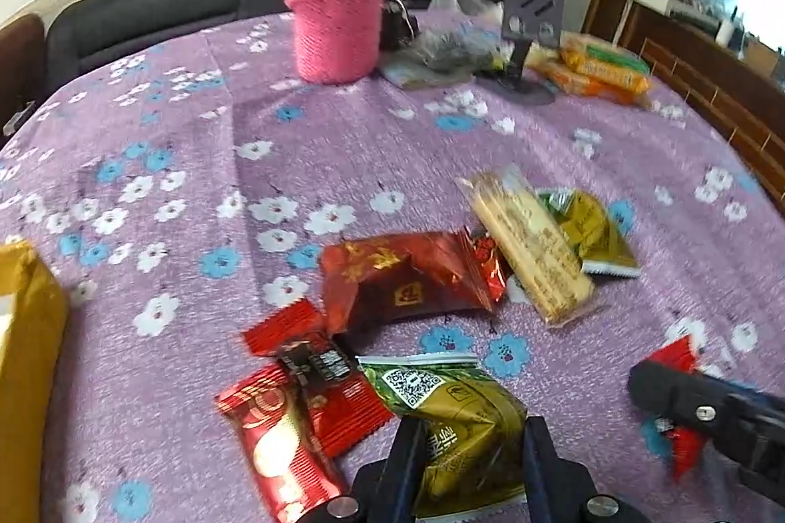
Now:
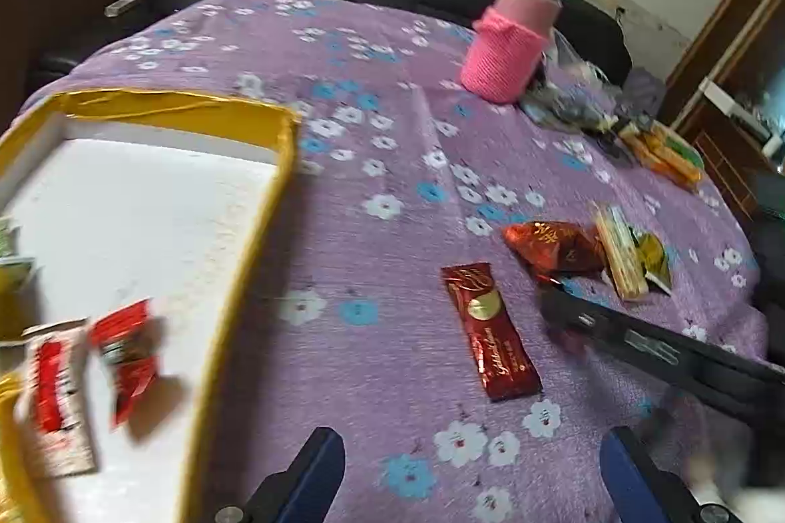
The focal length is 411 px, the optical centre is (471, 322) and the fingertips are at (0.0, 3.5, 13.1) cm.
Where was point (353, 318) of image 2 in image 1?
[127, 512]
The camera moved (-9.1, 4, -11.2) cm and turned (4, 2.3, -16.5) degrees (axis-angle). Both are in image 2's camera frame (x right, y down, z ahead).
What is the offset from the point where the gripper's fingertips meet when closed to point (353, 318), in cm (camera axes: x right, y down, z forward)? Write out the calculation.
Match in image 1: (127, 512)
Lens distortion: too large to triangulate
Estimated depth ≈ 20.4 cm
Right of the camera = (x − centre x) × depth / focal length = (353 − 471) × 20.4 / 411 = -5.9 cm
Down from the camera = (y − centre y) × depth / focal length = (318 − 322) × 20.4 / 411 = -0.2 cm
Offset = (right, down, depth) − fingertips = (-5.9, -0.2, 20.4) − (0.0, 3.5, 13.1) = (-5.9, -3.7, 7.3) cm
If I closed now, would that point be between the fingertips? no
